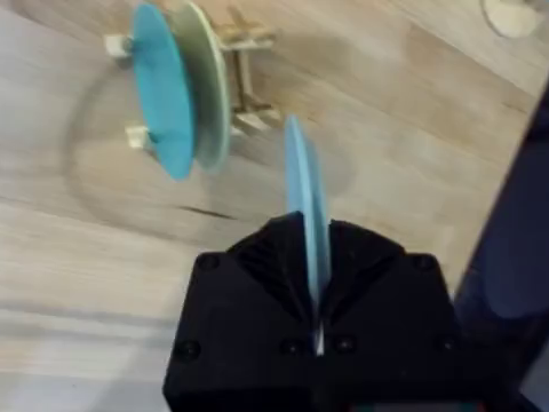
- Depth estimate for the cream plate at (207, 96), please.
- 0.259 m.
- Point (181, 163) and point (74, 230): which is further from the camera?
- Point (74, 230).
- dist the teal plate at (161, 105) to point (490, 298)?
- 1.088 m.
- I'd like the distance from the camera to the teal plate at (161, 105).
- 0.292 m.
